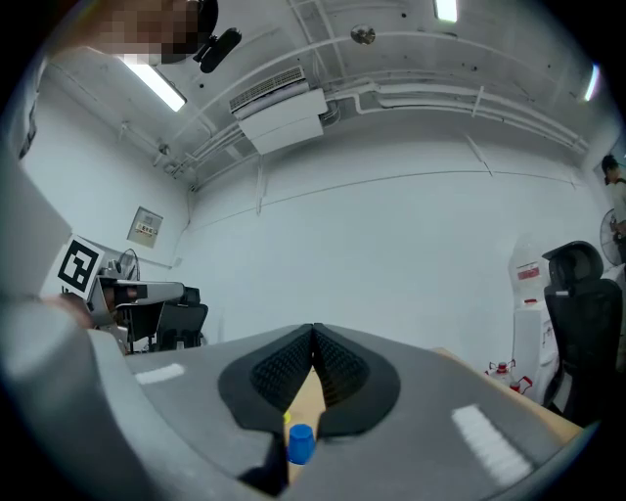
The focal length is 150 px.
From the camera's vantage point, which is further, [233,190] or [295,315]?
[233,190]

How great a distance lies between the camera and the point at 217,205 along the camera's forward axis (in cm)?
200.3

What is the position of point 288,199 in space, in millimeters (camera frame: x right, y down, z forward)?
(-264, -554, 1520)

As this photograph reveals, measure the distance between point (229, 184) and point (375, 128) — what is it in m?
2.269

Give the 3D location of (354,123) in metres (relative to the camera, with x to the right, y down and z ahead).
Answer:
(0.570, -1.738, 1.613)

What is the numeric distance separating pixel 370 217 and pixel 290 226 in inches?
28.41

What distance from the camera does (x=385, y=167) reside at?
1248 mm

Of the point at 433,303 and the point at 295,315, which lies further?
the point at 295,315

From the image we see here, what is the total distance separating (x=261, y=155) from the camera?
1.686 m

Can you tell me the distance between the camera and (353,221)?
1.195m

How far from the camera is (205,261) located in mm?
1701

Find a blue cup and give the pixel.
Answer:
(301, 443)

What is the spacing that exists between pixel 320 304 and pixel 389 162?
1.480 metres

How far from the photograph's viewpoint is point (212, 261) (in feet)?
5.399

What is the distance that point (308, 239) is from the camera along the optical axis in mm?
1283

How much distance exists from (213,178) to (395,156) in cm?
277.6

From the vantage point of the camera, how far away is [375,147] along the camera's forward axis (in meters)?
1.371

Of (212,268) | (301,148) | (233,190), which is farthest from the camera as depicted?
(233,190)
